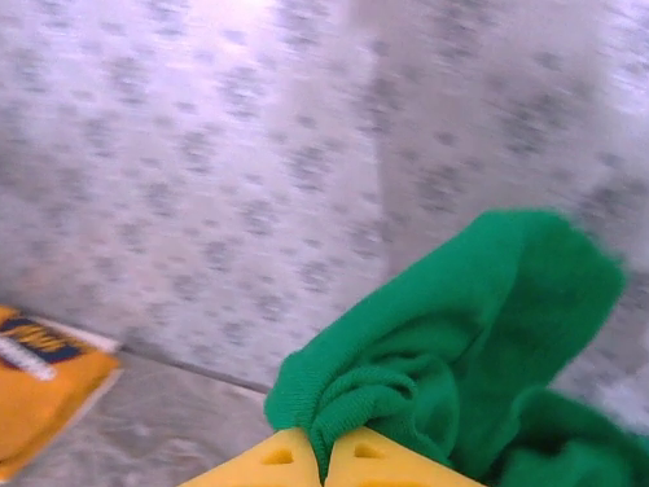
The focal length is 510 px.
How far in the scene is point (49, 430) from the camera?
2.051 ft

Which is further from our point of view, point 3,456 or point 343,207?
point 3,456

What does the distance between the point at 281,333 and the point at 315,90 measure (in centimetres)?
31.3

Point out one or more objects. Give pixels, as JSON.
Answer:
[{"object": "bright green t-shirt", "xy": [472, 341]}]

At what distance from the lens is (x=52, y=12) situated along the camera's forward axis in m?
0.45

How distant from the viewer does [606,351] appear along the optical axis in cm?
46.4

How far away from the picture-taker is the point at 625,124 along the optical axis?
1.133 ft

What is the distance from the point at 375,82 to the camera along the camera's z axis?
38.6cm

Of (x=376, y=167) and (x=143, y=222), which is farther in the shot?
(x=143, y=222)

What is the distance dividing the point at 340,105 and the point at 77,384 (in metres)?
0.53

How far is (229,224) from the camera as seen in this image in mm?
531

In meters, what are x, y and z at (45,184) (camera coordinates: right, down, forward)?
(-0.331, -0.070, 0.595)

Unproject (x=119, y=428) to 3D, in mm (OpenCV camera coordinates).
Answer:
(-271, 245, 653)

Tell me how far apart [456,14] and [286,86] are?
5.53 inches

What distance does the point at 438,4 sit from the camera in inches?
13.41

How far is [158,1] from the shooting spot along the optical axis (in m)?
0.41

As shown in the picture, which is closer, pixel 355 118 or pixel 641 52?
pixel 641 52

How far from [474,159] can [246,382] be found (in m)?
0.46
